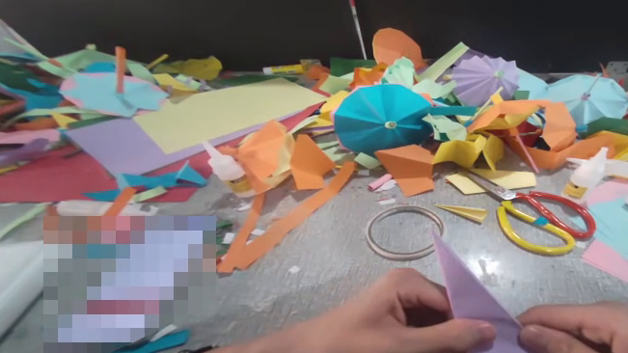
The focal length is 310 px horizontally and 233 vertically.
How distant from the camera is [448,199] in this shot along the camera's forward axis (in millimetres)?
358

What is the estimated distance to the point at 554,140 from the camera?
324 millimetres

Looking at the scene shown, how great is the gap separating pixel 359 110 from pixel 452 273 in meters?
0.313

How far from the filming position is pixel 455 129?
398 mm

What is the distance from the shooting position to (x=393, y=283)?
0.642ft

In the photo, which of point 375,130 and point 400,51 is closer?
point 375,130

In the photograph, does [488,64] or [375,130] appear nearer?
[375,130]

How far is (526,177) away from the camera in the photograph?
343 mm

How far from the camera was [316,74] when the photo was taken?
0.744 metres

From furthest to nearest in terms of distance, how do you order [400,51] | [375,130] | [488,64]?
[400,51] → [488,64] → [375,130]

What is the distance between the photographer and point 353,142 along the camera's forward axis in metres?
0.435

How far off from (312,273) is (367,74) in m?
0.430

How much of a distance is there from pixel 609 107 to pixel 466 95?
0.746 ft

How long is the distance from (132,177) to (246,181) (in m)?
0.169

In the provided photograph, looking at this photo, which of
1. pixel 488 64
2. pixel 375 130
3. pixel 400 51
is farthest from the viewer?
pixel 400 51

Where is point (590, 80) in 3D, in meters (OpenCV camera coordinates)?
(0.417, -0.208, 0.383)

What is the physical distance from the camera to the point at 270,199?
0.447 meters

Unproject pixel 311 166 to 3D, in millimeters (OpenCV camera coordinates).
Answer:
(0, -17, 435)

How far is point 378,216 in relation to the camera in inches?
14.45

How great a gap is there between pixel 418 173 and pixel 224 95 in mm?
499

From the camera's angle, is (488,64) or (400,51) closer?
(488,64)

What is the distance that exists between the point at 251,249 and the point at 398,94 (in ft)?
0.996

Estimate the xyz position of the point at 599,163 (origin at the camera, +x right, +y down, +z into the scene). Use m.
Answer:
(0.287, -0.021, 0.248)
